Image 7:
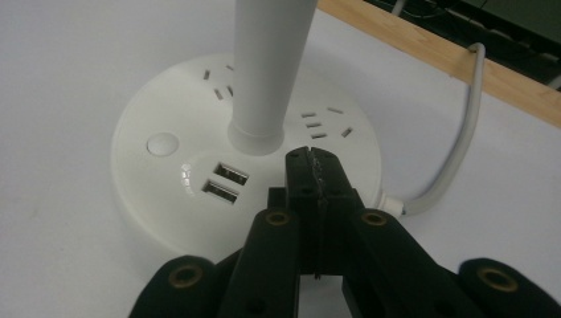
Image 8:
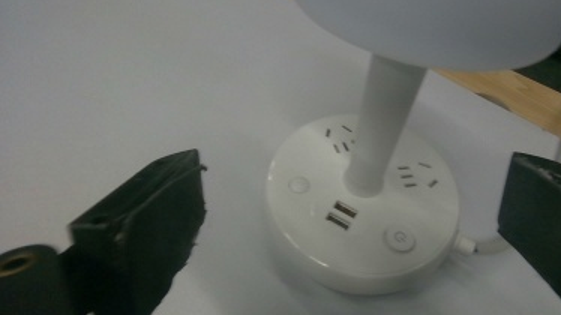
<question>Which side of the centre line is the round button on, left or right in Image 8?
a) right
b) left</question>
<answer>a) right</answer>
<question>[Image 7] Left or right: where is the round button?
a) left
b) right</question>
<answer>a) left</answer>
